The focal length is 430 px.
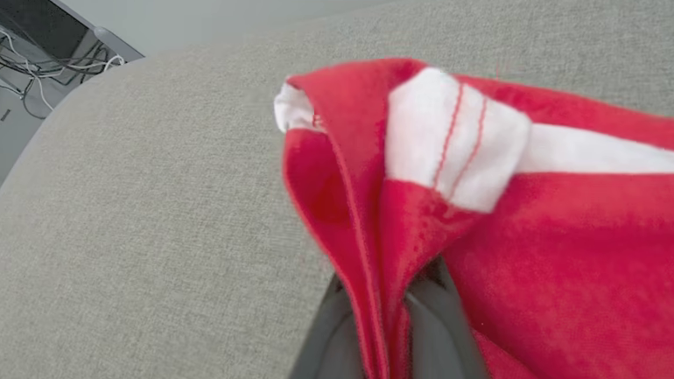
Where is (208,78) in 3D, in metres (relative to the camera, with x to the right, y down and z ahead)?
(-0.094, -0.083, 0.329)

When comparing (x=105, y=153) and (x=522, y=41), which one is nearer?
(x=522, y=41)

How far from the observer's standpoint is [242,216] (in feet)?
0.747

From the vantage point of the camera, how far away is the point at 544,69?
0.172m

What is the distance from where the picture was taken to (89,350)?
0.247 metres

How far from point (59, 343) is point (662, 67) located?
1.096ft

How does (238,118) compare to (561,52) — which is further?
(238,118)

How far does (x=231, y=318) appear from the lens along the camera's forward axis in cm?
20.0

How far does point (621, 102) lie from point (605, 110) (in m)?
0.021

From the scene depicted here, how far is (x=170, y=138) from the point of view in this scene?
311 millimetres

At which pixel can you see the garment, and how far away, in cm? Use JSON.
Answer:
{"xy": [611, 256], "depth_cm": 10.9}

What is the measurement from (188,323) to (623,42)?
0.227 meters

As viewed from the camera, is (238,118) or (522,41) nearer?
(522,41)

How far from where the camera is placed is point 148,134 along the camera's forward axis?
0.333 m

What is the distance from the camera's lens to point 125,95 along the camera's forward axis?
40.4 centimetres

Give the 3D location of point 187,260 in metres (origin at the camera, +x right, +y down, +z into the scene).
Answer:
(-0.078, 0.037, 0.235)

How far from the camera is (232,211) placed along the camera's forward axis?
0.235m

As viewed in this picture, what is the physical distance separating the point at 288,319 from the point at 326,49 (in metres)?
0.164
